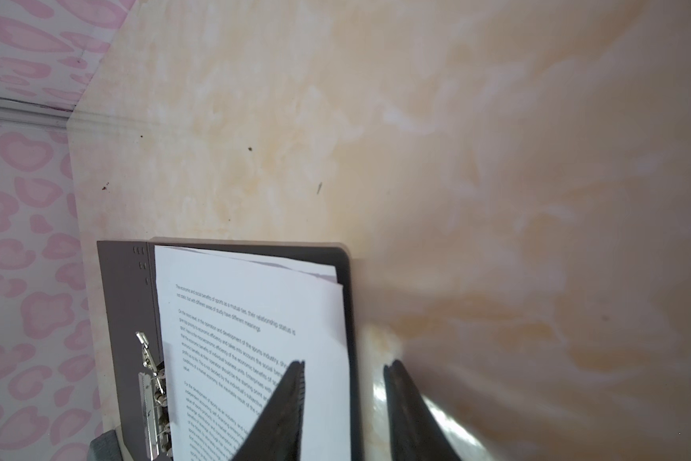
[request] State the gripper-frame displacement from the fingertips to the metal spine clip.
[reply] 17.4 cm to the left / 14.3 cm down / 10.1 cm forward
